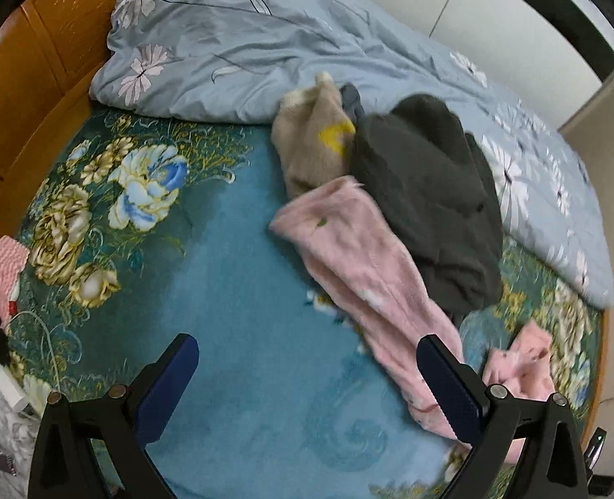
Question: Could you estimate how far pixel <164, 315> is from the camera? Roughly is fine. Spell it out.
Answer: Thirty-six centimetres

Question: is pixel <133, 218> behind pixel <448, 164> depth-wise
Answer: Yes

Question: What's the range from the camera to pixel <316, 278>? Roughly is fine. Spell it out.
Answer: Thirty-eight centimetres

